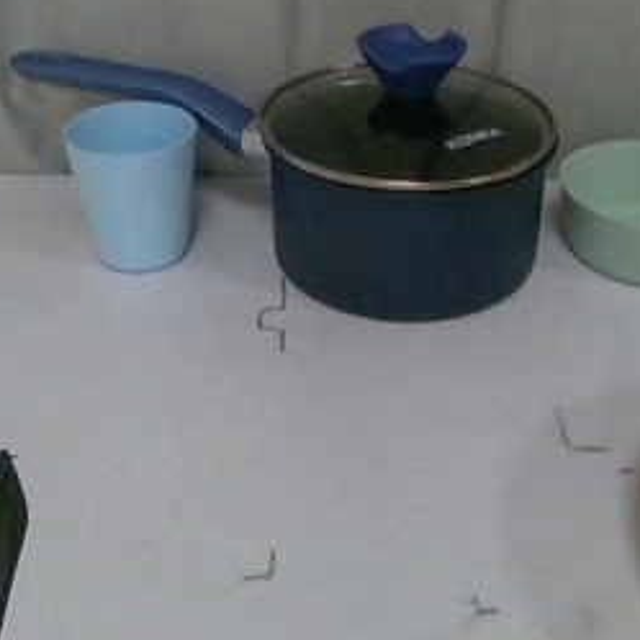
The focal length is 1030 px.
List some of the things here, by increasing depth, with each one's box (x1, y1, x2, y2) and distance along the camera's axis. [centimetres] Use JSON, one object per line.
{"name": "dark blue saucepan", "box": [10, 23, 558, 321], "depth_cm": 52.2}
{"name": "light blue cup", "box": [62, 100, 198, 272], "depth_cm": 56.8}

